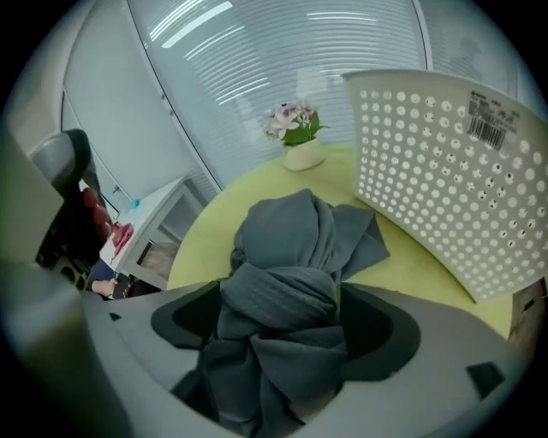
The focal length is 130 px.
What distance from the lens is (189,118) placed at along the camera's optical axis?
16.72 inches

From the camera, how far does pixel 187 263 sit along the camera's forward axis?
9.17 inches

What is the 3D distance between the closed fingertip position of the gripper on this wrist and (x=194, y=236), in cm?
25.3

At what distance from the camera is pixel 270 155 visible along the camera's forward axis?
0.546 m

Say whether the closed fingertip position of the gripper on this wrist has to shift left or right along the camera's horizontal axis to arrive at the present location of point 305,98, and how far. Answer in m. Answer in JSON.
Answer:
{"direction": "right", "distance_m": 0.116}

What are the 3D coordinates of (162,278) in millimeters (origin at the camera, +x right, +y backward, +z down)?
(-539, -472, 290)

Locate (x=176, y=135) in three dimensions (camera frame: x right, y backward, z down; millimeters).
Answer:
(-474, -476, -401)

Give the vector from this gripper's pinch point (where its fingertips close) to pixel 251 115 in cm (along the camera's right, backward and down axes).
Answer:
(-8.4, -31.6, -45.5)

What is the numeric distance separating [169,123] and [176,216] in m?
0.705

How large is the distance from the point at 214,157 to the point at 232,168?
10.4 centimetres

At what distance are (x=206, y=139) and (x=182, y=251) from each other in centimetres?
51.5

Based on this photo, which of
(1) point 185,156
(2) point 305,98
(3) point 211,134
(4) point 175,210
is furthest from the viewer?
(4) point 175,210

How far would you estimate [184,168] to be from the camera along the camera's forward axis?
0.620 metres

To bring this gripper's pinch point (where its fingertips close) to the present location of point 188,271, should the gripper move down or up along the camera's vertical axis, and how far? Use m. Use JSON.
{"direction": "down", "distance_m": 0.052}

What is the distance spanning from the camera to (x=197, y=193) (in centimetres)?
75.6

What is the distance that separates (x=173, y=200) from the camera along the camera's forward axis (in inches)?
22.48

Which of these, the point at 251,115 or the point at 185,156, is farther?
the point at 185,156

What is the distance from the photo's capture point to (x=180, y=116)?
1.355 feet

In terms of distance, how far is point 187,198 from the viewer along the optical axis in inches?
26.69

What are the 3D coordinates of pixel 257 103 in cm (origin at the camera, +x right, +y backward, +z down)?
(-6.4, -38.6, -42.9)

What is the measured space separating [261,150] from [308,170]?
0.989ft

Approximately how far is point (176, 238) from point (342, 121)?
1.612m

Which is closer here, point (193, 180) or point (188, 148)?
point (188, 148)

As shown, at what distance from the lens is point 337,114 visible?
1.219 ft

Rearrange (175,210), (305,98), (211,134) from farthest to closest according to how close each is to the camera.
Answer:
(175,210) > (211,134) > (305,98)

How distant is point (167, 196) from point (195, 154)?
0.251 meters

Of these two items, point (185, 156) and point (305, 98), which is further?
point (185, 156)
